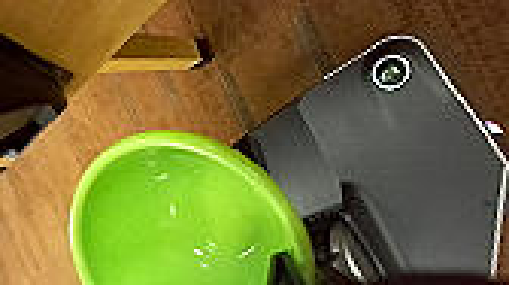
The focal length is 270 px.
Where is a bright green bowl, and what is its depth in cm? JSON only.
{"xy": [183, 219], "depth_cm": 17.2}
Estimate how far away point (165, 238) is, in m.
0.169
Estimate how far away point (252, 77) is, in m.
0.916
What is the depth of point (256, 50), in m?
0.887
